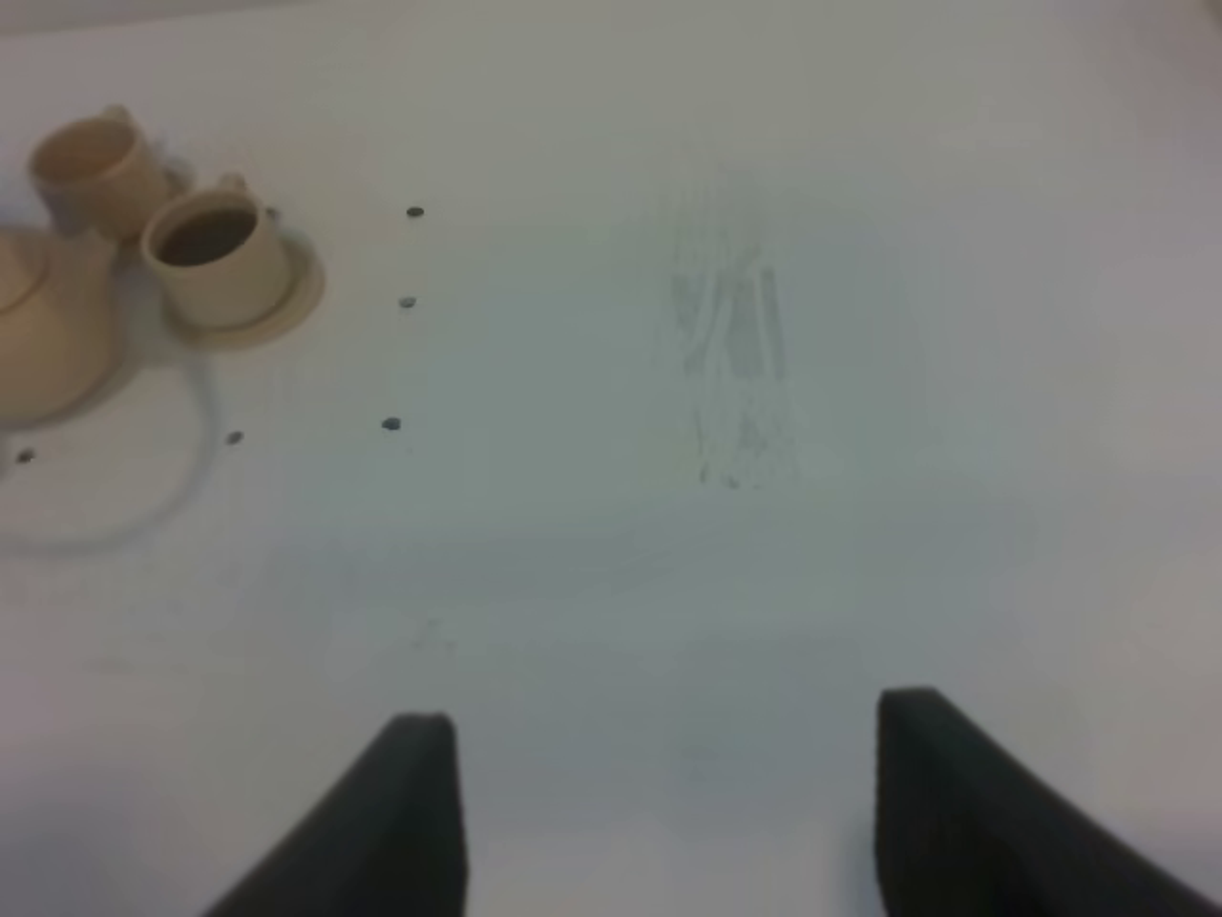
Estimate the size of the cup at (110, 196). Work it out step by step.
True size ≈ 6.2 cm
Endpoints: (69, 125), (134, 238)
Apparent size = √((134 − 69)² + (238 − 125)²) = 130 px
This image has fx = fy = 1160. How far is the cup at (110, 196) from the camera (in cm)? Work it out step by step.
Depth = focal length × true size / apparent size = 1160 × 6.2 / 130 = 55.3 cm
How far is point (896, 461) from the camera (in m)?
0.453
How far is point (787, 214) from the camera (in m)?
0.550
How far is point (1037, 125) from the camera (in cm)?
57.2
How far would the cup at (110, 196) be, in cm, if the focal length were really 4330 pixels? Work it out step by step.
Depth = focal length × true size / apparent size = 4330 × 6.2 / 130 = 206.5 cm
